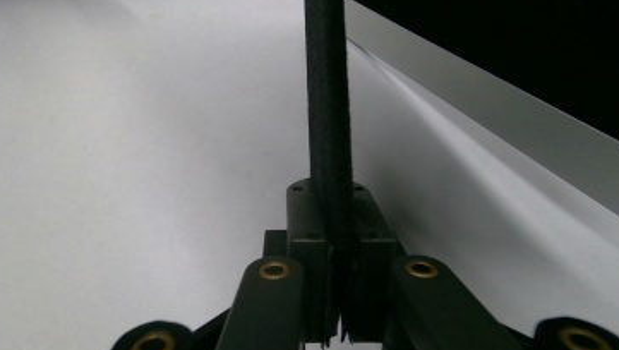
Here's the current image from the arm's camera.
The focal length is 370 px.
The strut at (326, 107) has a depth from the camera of 0.08 m.
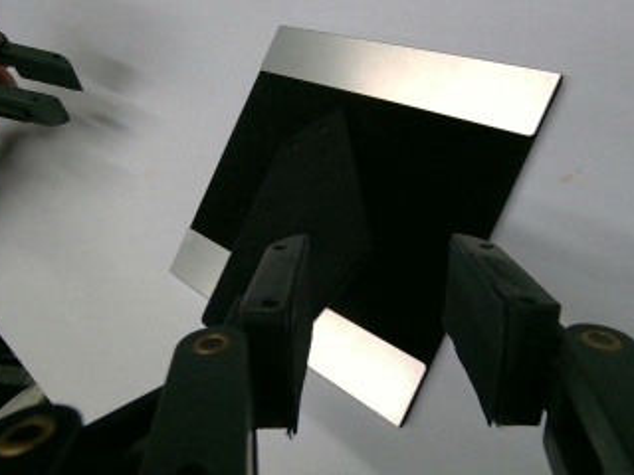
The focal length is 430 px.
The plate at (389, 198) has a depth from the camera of 0.19 m.
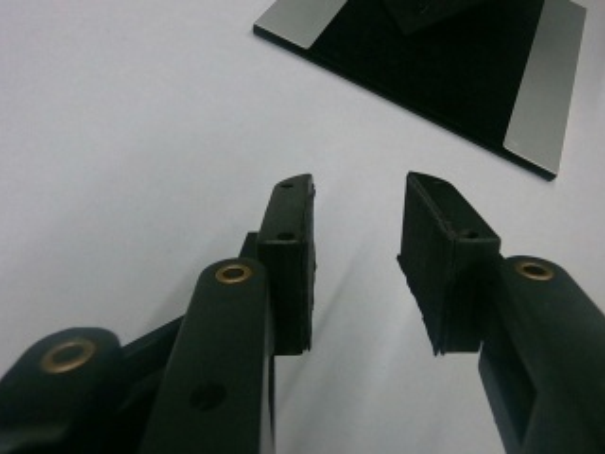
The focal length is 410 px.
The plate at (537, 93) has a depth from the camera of 0.22 m.
